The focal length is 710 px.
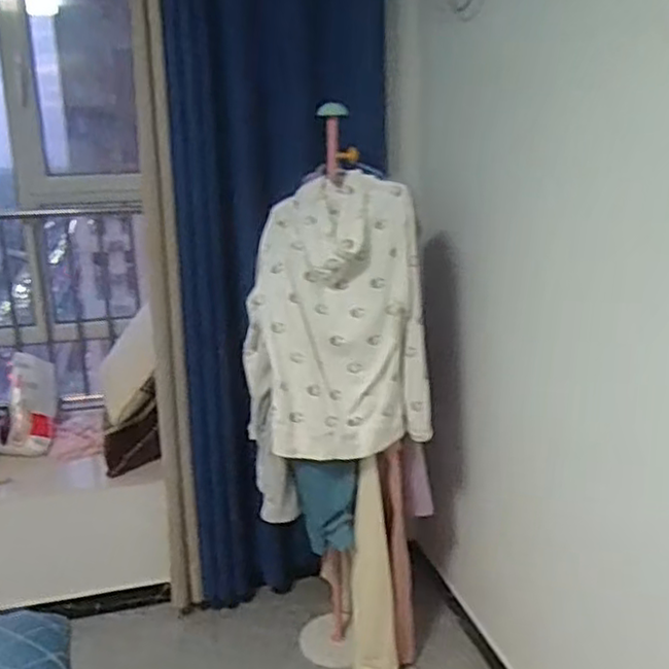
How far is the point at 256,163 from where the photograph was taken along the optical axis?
2121 millimetres

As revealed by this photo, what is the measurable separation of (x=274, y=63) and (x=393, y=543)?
4.662ft

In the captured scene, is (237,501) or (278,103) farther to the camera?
(237,501)

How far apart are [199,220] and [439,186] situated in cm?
84.3

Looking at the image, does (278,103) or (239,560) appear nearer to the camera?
(278,103)

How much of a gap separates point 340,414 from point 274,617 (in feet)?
3.110

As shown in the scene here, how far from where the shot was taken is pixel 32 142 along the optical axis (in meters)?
2.583

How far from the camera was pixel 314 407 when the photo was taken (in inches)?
71.26

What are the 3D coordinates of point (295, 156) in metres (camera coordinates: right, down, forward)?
(-0.117, -0.540, 2.158)

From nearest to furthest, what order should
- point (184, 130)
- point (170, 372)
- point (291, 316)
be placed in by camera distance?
point (291, 316) < point (184, 130) < point (170, 372)

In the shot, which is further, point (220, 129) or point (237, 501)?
point (237, 501)

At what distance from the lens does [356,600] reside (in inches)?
82.00

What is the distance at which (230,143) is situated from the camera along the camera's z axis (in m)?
2.083

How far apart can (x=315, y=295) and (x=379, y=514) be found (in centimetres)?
64.3

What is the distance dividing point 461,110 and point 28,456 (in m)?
1.994

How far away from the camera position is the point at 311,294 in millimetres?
1822

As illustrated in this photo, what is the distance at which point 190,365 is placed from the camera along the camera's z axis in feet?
7.290

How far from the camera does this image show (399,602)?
6.713ft

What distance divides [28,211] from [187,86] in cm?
105.1

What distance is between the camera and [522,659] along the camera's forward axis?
2142 mm

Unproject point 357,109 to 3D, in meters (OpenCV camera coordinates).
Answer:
(0.072, -0.700, 2.207)

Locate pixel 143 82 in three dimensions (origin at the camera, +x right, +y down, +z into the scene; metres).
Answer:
(-0.525, -0.692, 1.952)

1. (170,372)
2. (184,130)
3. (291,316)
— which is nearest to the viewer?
(291,316)
